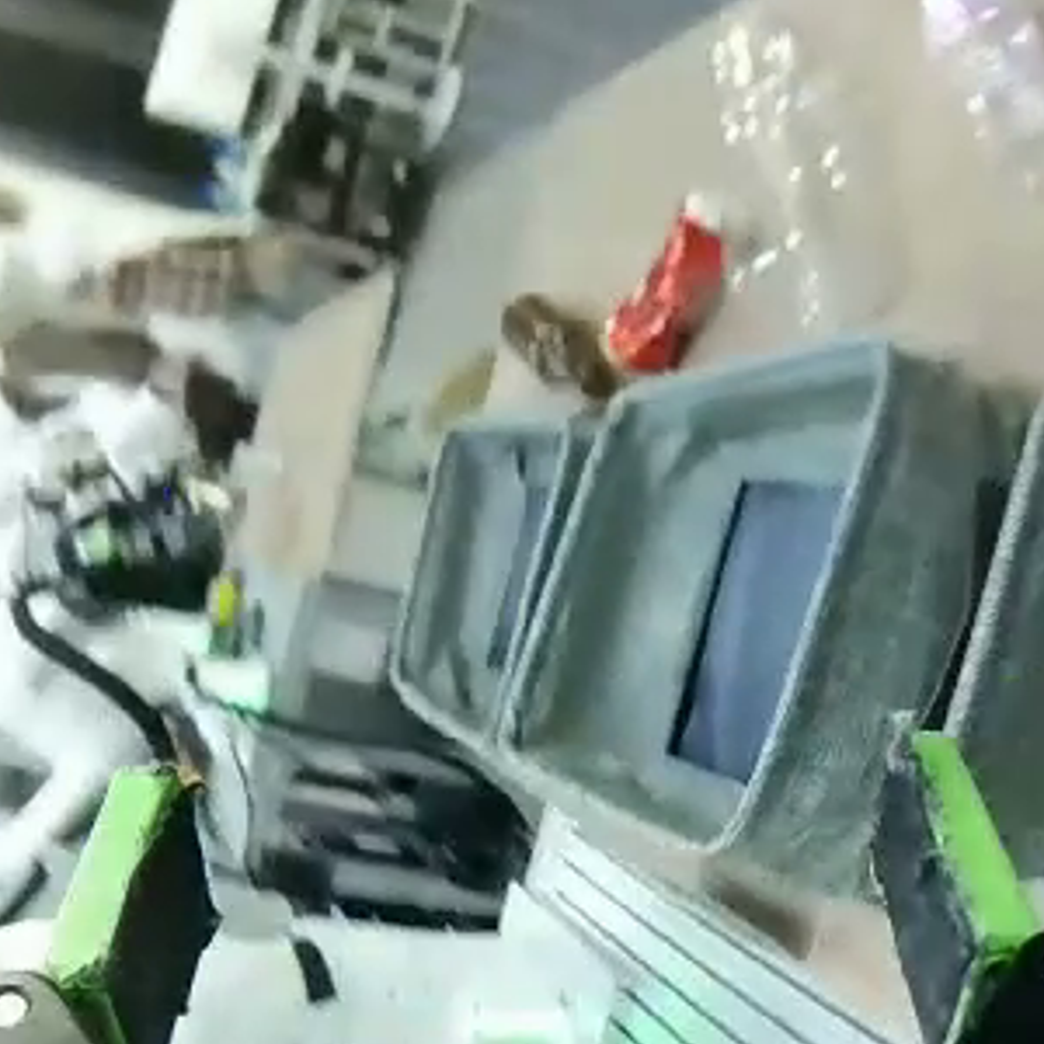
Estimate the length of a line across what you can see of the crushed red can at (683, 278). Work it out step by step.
Real span: about 11.7 cm
Opposite edges: (624, 370), (719, 224)
Span in the image = sqrt((719 - 624)^2 + (370 - 224)^2) = 174 px
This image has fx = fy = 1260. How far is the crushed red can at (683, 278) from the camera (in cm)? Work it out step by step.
Distance from the camera = focal length * real span / span in the image = 1260 * 11.7 / 174 = 84.7 cm
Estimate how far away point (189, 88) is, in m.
5.894
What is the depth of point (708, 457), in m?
0.732
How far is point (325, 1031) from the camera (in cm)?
95.2
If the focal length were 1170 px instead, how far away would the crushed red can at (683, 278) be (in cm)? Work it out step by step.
Distance from the camera = focal length * real span / span in the image = 1170 * 11.7 / 174 = 78.7 cm
